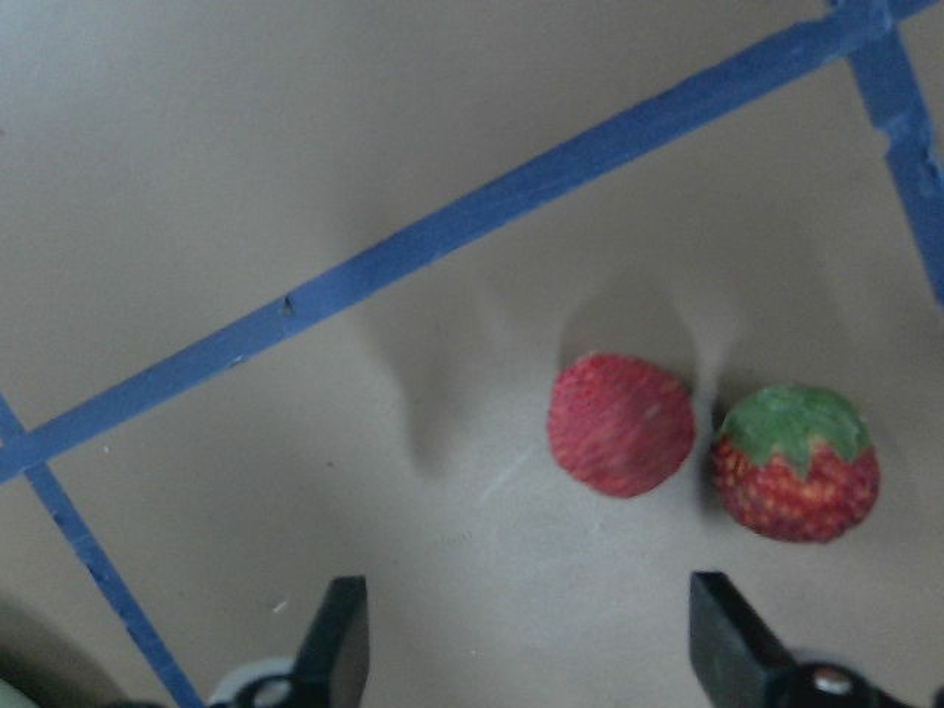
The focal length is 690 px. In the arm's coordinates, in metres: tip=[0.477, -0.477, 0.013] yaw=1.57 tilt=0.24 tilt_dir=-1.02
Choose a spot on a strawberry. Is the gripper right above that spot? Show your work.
Strawberry: at (794, 453)
Where the gripper would land: (535, 565)
Offset right in the picture: about 0.053 m
Offset up in the picture: about 0.044 m
Picture right, in the arm's axes = (cos(yaw), sin(yaw)) = (cos(1.57), sin(1.57)) = (0.001, 1.000)
Picture up, in the arm's axes = (-sin(yaw), cos(yaw)) = (-1.000, 0.001)
Move = offset right * picture right + offset up * picture up = 0.053 * (0.001, 1.000) + 0.044 * (-1.000, 0.001) = (-0.044, 0.053) m
New position = tip + move = (0.477, -0.477) + (-0.044, 0.053) = (0.433, -0.424) m
Length of the move = sqrt((-0.044)^2 + 0.053^2) = 0.069 m
Lined up (within 0.02 m)? 0.069 >= 0.02, so no
